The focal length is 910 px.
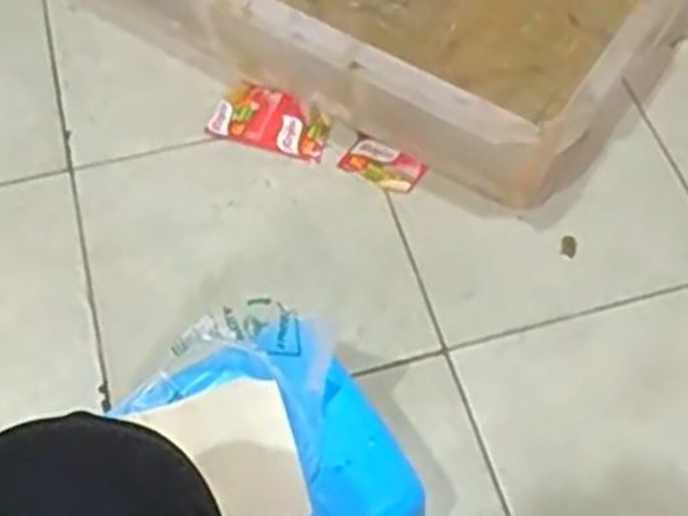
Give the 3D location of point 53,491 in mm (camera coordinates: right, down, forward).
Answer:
(-117, 94, 373)

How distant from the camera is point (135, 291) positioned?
2.844ft

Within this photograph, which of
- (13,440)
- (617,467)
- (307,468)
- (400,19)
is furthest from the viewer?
(400,19)

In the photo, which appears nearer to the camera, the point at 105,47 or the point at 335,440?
the point at 335,440

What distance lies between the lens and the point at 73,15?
1.055 m

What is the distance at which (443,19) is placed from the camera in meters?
1.072

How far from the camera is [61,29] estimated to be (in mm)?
1051

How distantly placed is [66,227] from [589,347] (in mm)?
518

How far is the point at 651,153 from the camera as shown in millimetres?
957

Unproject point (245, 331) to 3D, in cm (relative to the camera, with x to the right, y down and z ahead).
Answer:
(-6.9, 5.2, 64.7)

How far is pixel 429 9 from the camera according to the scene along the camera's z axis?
1080 millimetres

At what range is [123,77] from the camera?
1009mm

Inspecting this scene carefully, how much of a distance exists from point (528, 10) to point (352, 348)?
48.8 cm

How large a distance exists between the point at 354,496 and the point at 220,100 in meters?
0.520

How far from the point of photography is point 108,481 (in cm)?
38.1

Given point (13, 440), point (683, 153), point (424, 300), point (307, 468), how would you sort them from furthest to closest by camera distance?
point (683, 153) → point (424, 300) → point (307, 468) → point (13, 440)

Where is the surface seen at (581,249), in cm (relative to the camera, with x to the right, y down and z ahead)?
(23.6, -0.8, 89.7)

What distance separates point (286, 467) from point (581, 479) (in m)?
0.302

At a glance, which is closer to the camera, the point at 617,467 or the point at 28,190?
the point at 617,467

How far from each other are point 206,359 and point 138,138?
389mm

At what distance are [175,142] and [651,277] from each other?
0.505m

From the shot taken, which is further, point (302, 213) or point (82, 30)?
point (82, 30)

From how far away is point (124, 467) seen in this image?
0.383m
